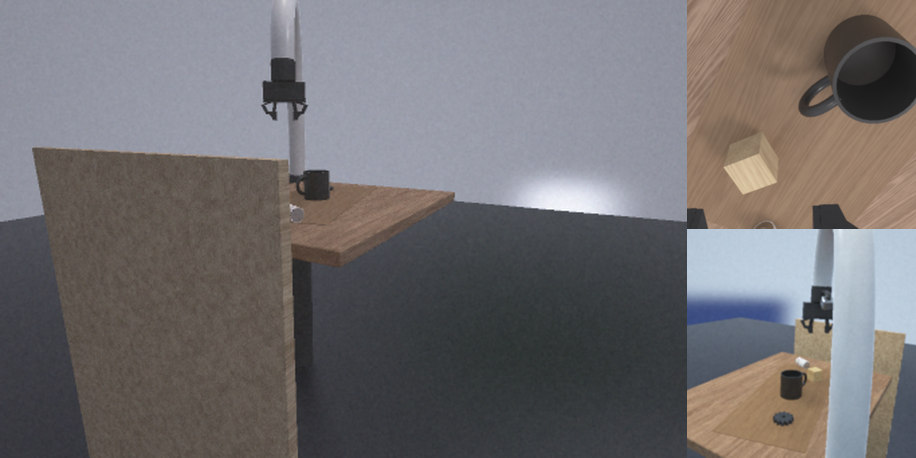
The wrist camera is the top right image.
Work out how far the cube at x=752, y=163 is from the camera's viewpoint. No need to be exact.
0.32 m.
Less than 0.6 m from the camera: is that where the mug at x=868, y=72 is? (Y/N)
Y.
